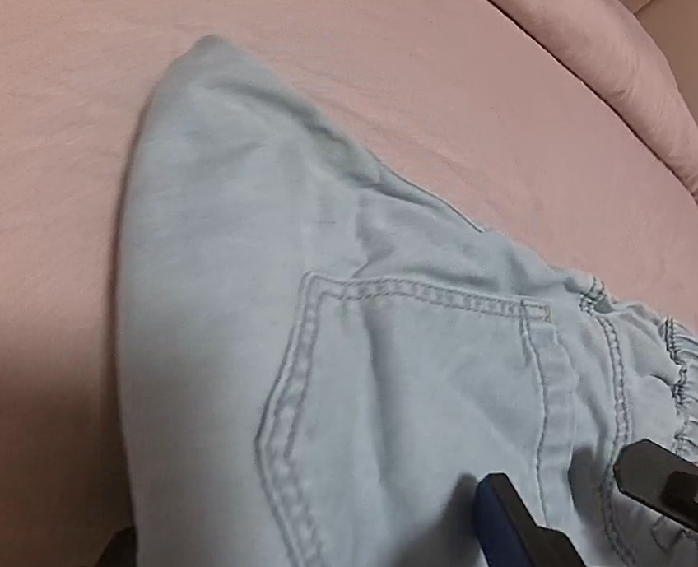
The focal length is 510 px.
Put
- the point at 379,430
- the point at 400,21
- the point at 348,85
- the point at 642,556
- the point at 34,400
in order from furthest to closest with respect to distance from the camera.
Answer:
the point at 400,21 > the point at 348,85 > the point at 642,556 > the point at 379,430 > the point at 34,400

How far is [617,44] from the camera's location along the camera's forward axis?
1.596ft

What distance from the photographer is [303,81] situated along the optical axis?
0.653ft

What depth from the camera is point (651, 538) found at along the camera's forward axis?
0.166 m

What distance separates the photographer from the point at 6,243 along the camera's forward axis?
10.9 centimetres

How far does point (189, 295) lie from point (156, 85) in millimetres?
83

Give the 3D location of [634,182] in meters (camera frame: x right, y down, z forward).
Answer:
(0.290, -0.113, 0.458)

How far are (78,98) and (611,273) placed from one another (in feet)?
1.045

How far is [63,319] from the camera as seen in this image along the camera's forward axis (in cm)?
11.0

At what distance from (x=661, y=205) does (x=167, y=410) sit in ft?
1.861

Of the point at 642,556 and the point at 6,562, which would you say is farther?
the point at 642,556

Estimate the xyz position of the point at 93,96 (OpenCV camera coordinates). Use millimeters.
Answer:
(-78, -61, 137)

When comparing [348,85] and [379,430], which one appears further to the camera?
[348,85]

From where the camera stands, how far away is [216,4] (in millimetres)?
196

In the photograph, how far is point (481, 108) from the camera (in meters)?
0.293

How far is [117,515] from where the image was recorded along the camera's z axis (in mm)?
99

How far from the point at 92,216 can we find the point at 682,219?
0.662 meters

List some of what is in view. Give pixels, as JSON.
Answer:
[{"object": "light denim pants", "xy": [332, 441]}]
